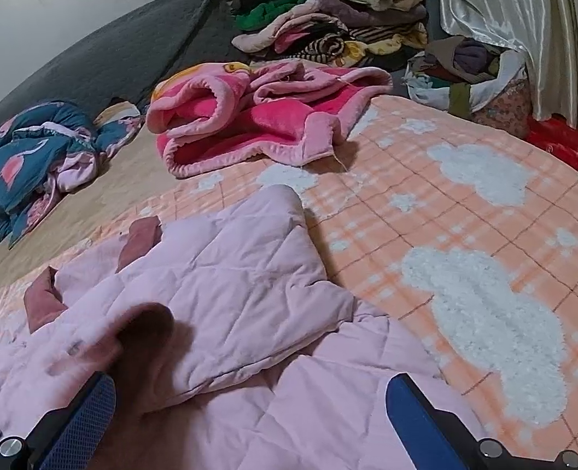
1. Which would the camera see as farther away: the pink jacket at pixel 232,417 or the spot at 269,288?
spot at 269,288
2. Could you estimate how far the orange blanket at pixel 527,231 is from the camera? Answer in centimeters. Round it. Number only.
26
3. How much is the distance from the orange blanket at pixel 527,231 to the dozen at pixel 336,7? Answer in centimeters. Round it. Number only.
147
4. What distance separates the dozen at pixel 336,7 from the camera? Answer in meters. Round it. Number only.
1.29
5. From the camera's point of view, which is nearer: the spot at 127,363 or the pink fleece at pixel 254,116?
spot at 127,363
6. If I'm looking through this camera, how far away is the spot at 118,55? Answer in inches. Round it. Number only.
60
